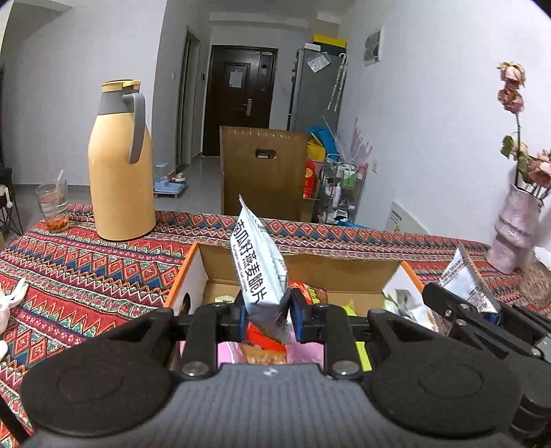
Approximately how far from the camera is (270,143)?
1.076m

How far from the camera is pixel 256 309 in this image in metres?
0.112

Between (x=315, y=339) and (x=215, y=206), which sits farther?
(x=215, y=206)

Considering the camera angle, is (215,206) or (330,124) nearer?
(215,206)

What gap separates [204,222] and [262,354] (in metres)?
0.384

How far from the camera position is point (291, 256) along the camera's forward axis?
37.0 cm

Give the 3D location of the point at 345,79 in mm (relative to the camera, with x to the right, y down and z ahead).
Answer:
(843, -1716, 2485)

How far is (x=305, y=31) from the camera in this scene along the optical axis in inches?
138.15

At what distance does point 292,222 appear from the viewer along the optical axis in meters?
0.597

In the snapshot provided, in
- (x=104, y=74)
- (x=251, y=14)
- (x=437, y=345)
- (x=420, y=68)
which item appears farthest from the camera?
(x=251, y=14)

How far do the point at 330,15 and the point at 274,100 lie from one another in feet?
6.297

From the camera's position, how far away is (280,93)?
4151 mm

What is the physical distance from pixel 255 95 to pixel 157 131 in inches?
93.14

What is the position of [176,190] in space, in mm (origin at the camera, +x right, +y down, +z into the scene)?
(-1029, -433, 2623)

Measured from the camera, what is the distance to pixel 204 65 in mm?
3668

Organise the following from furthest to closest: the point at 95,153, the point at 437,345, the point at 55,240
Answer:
the point at 55,240 → the point at 95,153 → the point at 437,345

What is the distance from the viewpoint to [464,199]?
0.859m

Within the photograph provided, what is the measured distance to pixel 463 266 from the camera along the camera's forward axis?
0.469 ft

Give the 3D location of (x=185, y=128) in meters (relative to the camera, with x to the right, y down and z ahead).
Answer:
(-1.286, -1.531, 3.499)

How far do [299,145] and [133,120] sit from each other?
833 mm

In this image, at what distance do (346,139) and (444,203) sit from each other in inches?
65.04

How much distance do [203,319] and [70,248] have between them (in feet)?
1.591

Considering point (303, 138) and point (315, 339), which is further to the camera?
point (303, 138)
